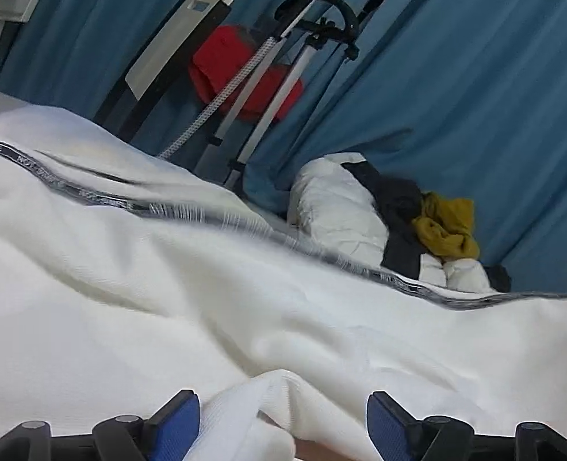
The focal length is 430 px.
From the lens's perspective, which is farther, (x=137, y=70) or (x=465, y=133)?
(x=465, y=133)

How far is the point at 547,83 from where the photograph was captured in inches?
54.16

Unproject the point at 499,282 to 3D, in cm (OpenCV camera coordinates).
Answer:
(71.2, 15.3, 129.0)

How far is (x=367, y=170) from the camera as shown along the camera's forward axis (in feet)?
4.538

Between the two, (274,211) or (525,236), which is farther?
(525,236)

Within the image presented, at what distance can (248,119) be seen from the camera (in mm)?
1390

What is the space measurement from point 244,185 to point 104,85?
644 mm

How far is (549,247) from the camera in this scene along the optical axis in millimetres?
1588

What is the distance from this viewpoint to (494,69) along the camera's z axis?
138.1cm

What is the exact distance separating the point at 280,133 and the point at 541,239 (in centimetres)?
114.0

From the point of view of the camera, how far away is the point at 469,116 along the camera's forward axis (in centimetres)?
143.1

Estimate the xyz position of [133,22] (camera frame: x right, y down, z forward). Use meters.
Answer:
(-0.529, -0.762, 1.356)

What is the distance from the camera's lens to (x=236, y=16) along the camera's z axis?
1.357 meters

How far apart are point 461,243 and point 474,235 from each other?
50.9 centimetres

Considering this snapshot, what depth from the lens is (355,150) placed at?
58.18 inches

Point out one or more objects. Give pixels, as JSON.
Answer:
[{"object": "white garment", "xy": [52, 288]}]

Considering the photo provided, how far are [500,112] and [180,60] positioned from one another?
3.712 feet
